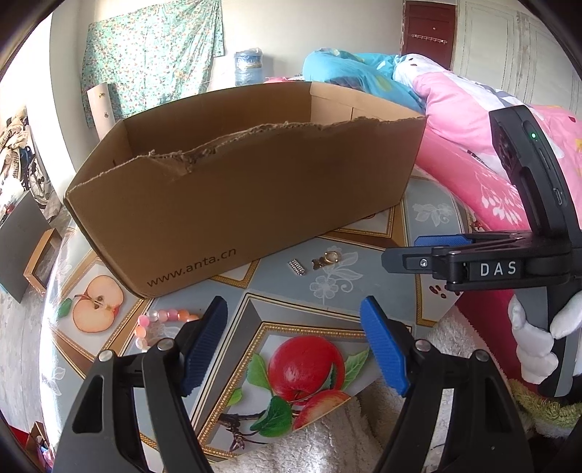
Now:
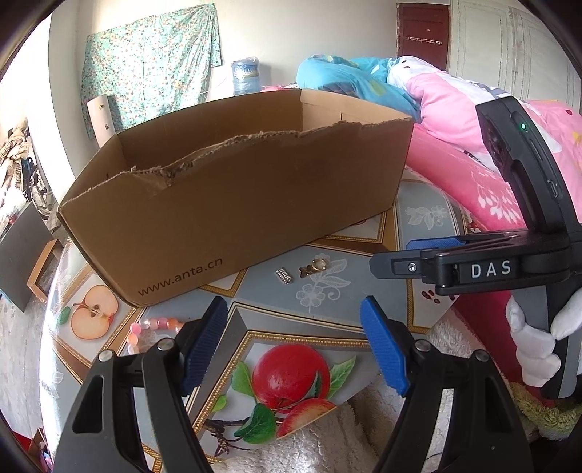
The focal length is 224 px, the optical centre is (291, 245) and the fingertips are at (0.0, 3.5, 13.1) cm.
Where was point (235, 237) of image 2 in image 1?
[251, 227]
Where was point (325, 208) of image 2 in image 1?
[339, 201]
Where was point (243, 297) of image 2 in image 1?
[257, 288]
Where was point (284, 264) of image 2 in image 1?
[296, 256]
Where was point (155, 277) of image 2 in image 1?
[165, 267]
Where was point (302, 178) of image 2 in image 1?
[320, 170]
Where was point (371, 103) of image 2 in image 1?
[379, 98]
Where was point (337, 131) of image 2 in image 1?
[357, 126]
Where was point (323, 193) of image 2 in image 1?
[338, 187]
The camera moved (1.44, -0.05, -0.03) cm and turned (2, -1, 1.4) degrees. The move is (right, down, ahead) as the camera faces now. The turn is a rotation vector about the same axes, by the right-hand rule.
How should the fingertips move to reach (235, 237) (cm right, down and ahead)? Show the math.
In image 1: (251, 227)
Lens distortion: small
With the camera's turn undone = (251, 227) rotated by (-2, 1, -1.4) degrees = (255, 236)
Parallax in x = 255 - 235 = 20 px
Pixels from centre = 255 - 291 = -36 px
Depth = (focal length * move right - pixels from centre * move ahead) / parallax = (224 * 1.44 - (-36) * (-0.03)) / 20 = (322.56 - 1.08) / 20 = 321.48 / 20 = 16.1 cm
Right of the camera = (x - centre x) * depth / focal length = (235 - 291) * 16.1 / 224 = -4.0 cm
Down from the camera = (y - centre y) * depth / focal length = (237 - 245) * 16.1 / 224 = -0.6 cm
From the fingertips = (right, down, depth) - fingertips = (-4.0, -0.6, 16.1) - (0.0, 3.5, 13.1) = (-4.0, -4.1, 3.0) cm
Between the fingers? no
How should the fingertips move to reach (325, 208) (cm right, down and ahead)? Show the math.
In image 1: (339, 201)
Lens distortion: too large to triangulate
Depth by eye: about 18.5 cm
Right of the camera = (x - centre x) * depth / focal length = (325 - 291) * 18.5 / 224 = 2.8 cm
Down from the camera = (y - centre y) * depth / focal length = (208 - 245) * 18.5 / 224 = -3.1 cm
From the fingertips = (right, down, depth) - fingertips = (2.8, -3.1, 18.5) - (0.0, 3.5, 13.1) = (2.8, -6.6, 5.4) cm
Between the fingers? no
